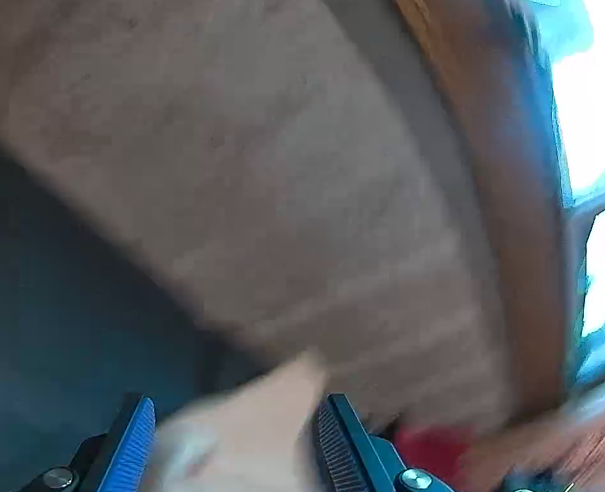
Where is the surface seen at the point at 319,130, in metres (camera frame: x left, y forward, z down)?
(-0.020, 0.399, -0.120)

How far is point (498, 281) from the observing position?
558 mm

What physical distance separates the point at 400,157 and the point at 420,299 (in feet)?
0.76

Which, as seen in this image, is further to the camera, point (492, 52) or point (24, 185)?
point (492, 52)

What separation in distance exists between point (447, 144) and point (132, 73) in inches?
13.40

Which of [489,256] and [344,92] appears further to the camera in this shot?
[489,256]

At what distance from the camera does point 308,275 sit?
0.52 metres

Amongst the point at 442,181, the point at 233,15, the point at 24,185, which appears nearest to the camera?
the point at 24,185

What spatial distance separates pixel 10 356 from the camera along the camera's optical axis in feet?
0.54

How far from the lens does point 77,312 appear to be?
0.22 meters

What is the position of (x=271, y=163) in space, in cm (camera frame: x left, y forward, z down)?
(3.2, 42.0, -8.9)

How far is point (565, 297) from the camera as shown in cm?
59.8

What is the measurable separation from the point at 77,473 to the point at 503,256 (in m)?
0.58

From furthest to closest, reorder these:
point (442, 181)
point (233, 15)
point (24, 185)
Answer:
point (442, 181) > point (233, 15) > point (24, 185)

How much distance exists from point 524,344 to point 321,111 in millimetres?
587

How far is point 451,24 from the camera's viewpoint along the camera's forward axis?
33.5cm

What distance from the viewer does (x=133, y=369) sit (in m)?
0.24

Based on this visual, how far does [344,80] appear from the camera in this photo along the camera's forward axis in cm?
36.5

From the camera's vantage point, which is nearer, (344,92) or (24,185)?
(24,185)

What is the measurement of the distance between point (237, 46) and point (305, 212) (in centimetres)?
20.5

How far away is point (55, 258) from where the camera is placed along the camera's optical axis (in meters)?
0.22

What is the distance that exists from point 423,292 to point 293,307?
192mm

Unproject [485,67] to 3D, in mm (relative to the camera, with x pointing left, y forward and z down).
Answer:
(-203, 363, -195)
